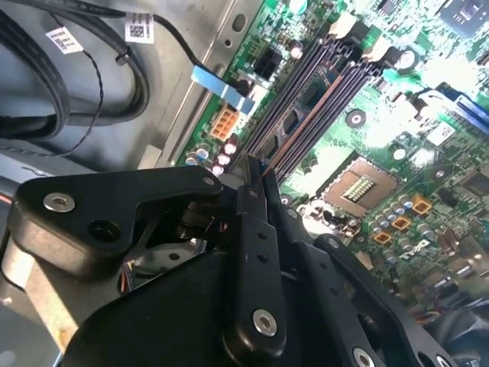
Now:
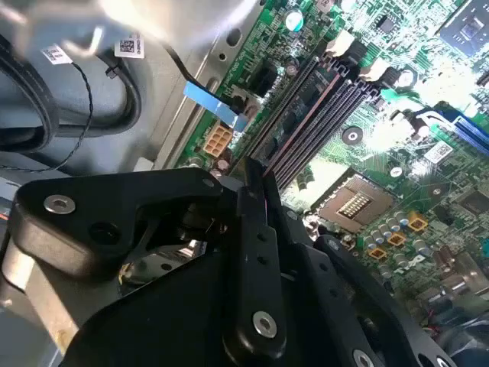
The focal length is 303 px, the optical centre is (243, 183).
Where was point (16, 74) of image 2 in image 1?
[31, 60]
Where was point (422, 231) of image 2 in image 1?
[426, 214]
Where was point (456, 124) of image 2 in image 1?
[458, 103]
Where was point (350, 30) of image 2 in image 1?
[352, 13]
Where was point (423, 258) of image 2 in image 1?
[428, 242]
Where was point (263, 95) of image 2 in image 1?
[268, 80]
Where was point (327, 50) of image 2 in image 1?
[330, 32]
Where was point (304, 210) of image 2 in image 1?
[309, 196]
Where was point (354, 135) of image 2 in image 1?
[358, 118]
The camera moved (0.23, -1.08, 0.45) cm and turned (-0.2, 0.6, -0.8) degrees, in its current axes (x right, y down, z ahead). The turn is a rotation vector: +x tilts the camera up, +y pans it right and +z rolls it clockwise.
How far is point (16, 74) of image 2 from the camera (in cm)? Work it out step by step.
Match in image 1: (31, 60)
Lens distortion: small
Corrected for the turn = (31, 60) rotated by (0.2, -0.6, 0.8) degrees = (28, 55)
Parallax in y = 55 - 74 = -19 px
Pixels from centre = 55 - 183 = -128 px
Depth = (focal length × move down - pixels from centre × move ahead) / parallax = (303 × (-1.08) - (-128) × 0.45) / (-19) = (-327.24 - (-57.6)) / (-19) = -269.64 / (-19) = 14.2 cm
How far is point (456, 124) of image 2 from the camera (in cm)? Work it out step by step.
Match in image 1: (458, 103)
Lens distortion: small
Corrected for the turn = (458, 103) rotated by (0.2, -0.6, 0.8) degrees = (455, 105)
Parallax in y = 105 - 124 = -19 px
Pixels from centre = 105 - 183 = -78 px
Depth = (focal length × move down - pixels from centre × move ahead) / parallax = (303 × (-1.08) - (-78) × 0.45) / (-19) = (-327.24 - (-35.1)) / (-19) = -292.14 / (-19) = 15.4 cm
